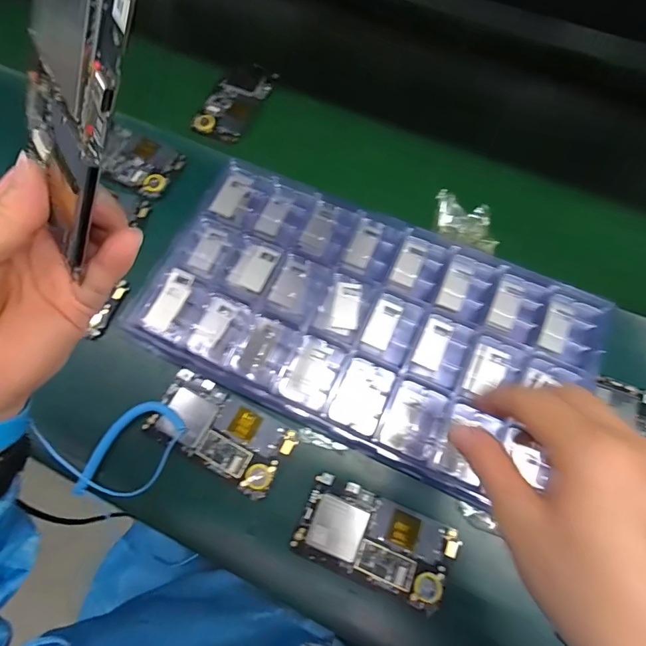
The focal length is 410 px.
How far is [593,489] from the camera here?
0.154m

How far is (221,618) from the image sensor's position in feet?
0.928

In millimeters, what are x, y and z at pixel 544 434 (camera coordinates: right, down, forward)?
(95, 48, 175)

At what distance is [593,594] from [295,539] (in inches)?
9.41

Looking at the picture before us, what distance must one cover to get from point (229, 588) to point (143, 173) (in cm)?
42.0

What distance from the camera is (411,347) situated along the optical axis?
358 millimetres

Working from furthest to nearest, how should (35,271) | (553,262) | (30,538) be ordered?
1. (553,262)
2. (30,538)
3. (35,271)

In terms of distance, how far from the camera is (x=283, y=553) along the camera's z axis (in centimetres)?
33.7

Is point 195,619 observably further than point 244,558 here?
No

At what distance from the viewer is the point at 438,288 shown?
0.374m

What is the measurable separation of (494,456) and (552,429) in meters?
0.033

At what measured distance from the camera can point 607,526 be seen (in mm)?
148

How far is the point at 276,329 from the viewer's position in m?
0.362

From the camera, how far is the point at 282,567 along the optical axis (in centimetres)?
33.7

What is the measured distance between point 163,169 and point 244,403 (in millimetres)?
283

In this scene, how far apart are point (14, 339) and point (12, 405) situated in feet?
0.112

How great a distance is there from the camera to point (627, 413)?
14.17 inches

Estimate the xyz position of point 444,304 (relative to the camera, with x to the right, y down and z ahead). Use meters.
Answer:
(0.110, -0.017, 0.369)

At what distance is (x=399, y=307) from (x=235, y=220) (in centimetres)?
18.0

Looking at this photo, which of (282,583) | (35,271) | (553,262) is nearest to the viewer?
(35,271)

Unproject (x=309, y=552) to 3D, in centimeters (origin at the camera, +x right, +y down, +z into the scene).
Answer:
(-1.1, 18.8, 33.5)

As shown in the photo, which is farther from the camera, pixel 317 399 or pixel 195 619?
pixel 317 399

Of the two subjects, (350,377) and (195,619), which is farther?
(350,377)
